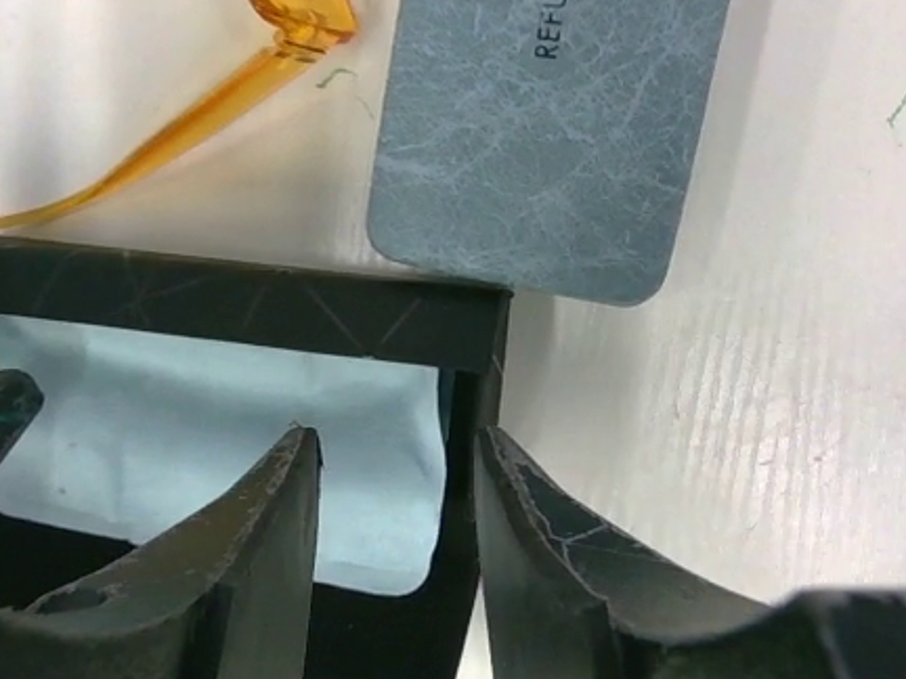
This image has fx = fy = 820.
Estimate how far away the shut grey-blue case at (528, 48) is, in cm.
16.6
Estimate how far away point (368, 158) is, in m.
0.21
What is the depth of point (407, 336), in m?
0.19
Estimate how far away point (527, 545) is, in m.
0.09
